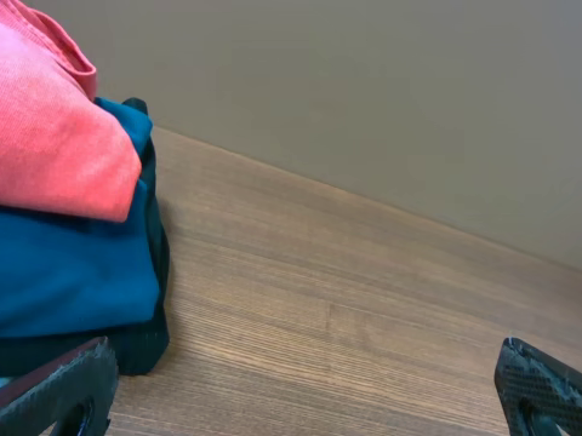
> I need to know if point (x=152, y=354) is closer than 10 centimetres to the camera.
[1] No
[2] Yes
1
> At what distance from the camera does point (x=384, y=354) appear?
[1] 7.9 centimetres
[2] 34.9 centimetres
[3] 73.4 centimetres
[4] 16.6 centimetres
2
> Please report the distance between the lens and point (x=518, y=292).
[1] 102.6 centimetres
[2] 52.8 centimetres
2
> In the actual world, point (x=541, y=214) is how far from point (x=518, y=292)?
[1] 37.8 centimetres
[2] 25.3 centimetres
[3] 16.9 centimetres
3
